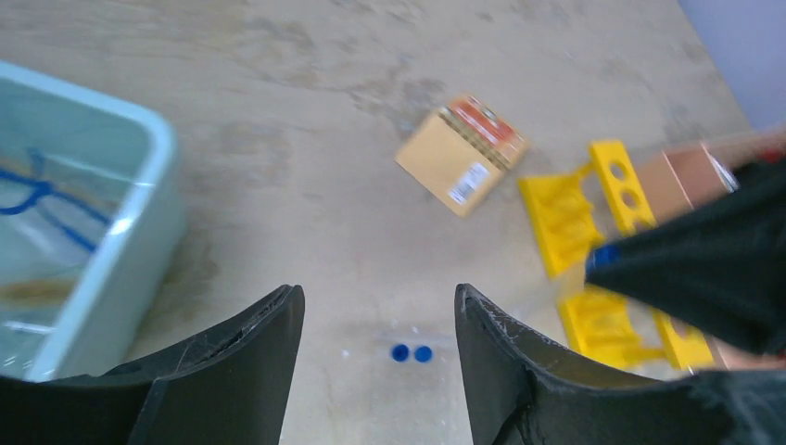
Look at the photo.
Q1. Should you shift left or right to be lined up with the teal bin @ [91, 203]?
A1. left

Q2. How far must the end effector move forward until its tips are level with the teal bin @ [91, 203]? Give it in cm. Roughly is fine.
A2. 17 cm

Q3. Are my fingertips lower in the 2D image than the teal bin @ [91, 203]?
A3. yes

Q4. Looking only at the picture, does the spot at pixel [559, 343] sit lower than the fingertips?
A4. yes

